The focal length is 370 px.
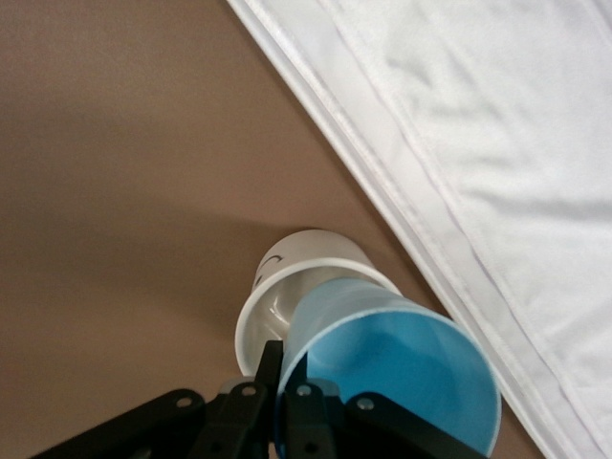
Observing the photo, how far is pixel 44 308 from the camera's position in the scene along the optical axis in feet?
0.872

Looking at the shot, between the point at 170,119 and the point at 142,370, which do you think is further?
the point at 142,370

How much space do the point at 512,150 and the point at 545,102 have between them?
0.038m

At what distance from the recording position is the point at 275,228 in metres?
0.262

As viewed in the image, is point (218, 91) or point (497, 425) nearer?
point (497, 425)

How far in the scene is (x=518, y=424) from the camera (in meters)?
0.315

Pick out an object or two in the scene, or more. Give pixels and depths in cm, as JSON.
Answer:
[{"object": "mug", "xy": [287, 291], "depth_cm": 25.4}, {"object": "cup", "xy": [403, 372], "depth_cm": 19.1}]

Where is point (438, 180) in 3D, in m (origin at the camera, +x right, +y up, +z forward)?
(0.089, 0.037, 0.255)

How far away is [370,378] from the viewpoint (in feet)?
0.663

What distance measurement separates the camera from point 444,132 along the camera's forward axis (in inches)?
9.79

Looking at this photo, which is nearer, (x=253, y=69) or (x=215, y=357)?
(x=253, y=69)

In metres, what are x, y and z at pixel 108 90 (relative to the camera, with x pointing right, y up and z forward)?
(-0.128, 0.092, 0.235)

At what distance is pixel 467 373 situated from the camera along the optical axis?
0.156 meters

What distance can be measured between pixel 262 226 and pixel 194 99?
0.309 ft

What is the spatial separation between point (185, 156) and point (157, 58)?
0.204 feet

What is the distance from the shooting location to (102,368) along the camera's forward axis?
0.279 metres

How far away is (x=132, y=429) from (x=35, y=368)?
0.246m

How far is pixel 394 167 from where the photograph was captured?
0.822 ft
